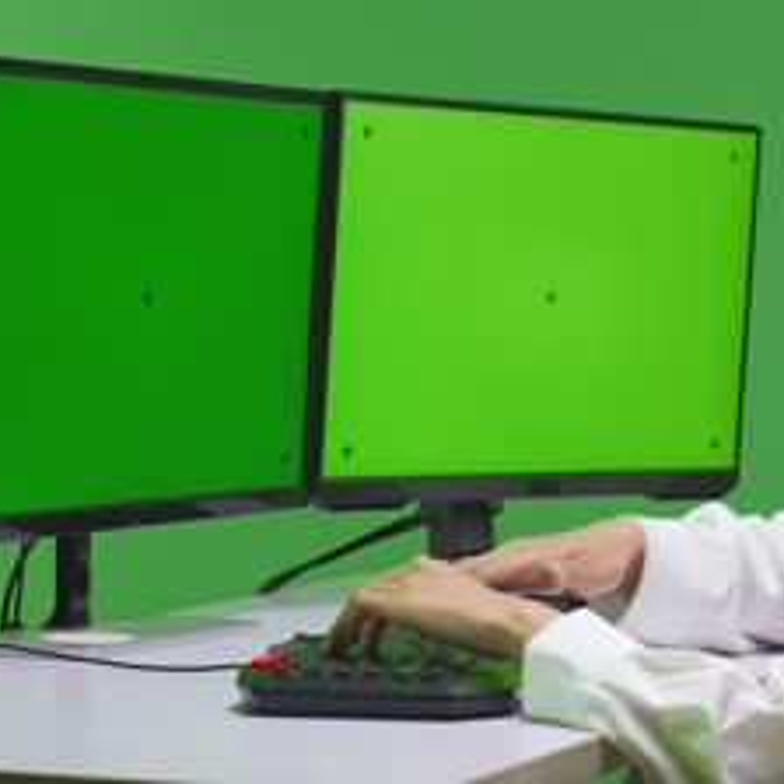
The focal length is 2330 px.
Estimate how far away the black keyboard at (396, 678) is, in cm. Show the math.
Opposite edges: (237, 674), (519, 674)
Actual size ≈ 19.9 cm
Size in the image = 519 − 237 = 282 px
Distance from the camera = focal length × actual size / size in the image = 2330 × 19.9 / 282 = 164.4 cm
